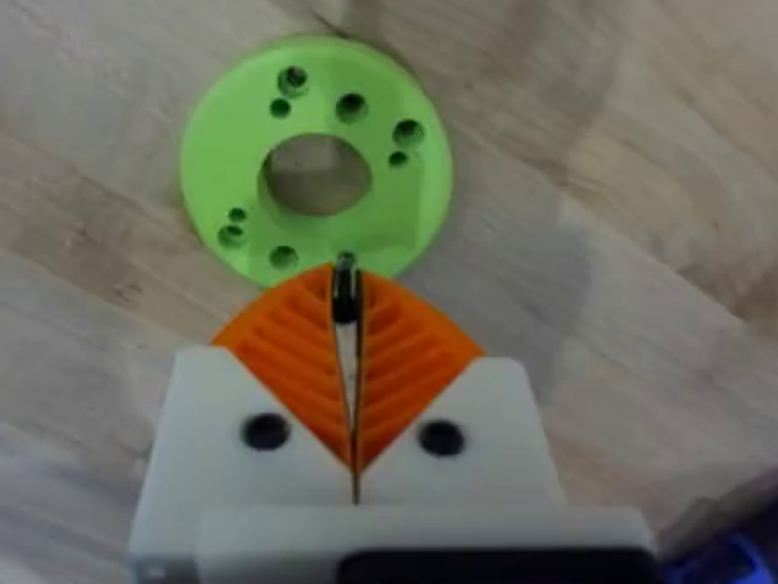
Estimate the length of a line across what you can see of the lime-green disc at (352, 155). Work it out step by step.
Actual size ~ 8.6 cm
Endpoints: (180, 170), (449, 147)
Apparent size = sqrt((449 - 180)**2 + (170 - 147)**2) = 270 px
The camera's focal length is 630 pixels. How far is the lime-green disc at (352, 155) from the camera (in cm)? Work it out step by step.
Depth = focal length * actual size / apparent size = 630 * 8.6 / 270 = 20.1 cm
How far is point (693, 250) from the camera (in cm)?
24.3
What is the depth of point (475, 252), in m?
0.24
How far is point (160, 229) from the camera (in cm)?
23.6
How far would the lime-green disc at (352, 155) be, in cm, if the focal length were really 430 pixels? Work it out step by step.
Depth = focal length * actual size / apparent size = 430 * 8.6 / 270 = 13.7 cm
